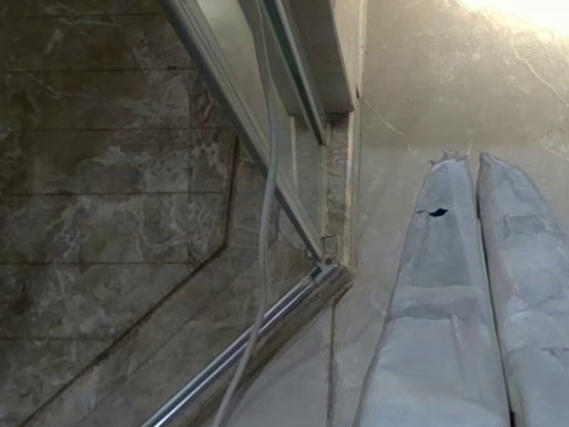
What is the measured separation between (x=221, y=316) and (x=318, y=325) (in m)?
0.092

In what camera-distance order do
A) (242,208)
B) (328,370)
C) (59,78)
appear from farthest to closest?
(59,78) > (242,208) > (328,370)

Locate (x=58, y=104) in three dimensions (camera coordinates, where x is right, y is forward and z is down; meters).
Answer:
(-0.242, 0.794, -0.119)

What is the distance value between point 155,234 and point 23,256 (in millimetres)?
129

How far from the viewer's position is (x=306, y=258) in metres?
0.658

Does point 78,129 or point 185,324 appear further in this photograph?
point 78,129

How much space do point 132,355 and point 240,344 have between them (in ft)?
0.346

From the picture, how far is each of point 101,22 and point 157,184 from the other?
22.3cm

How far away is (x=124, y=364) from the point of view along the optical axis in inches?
26.34

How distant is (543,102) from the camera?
713mm

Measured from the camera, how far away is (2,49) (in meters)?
0.833

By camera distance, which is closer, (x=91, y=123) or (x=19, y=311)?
(x=19, y=311)

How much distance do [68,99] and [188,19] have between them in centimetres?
52.2

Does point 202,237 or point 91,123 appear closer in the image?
point 202,237

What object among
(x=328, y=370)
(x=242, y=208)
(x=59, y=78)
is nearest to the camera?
(x=328, y=370)

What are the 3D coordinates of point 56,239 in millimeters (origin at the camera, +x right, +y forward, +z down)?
(-224, 729, 26)

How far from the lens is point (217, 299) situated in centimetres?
67.6

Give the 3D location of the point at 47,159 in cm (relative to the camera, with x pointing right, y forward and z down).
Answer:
(-24.6, 77.0, -5.7)

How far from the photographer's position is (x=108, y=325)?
684 mm

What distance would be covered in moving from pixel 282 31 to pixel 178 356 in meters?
0.318

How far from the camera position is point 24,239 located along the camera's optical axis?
735 mm

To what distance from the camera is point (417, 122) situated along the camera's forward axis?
73.1 centimetres

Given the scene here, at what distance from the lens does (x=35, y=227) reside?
29.07 inches
